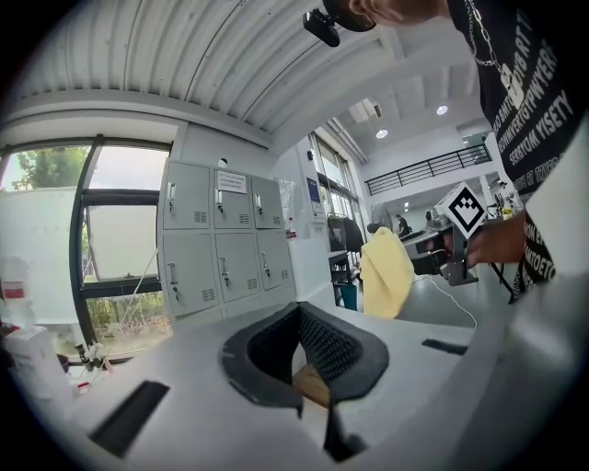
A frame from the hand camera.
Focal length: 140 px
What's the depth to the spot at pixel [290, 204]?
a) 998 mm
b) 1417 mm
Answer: b
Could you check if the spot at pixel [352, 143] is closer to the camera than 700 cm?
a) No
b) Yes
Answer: b
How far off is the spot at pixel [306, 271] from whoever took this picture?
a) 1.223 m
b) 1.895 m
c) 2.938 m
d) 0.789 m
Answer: a
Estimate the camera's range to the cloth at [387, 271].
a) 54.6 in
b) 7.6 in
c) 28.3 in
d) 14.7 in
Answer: b
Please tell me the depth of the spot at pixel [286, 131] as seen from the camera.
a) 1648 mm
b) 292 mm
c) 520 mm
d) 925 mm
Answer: a
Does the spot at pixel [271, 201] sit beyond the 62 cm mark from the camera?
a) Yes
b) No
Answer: a
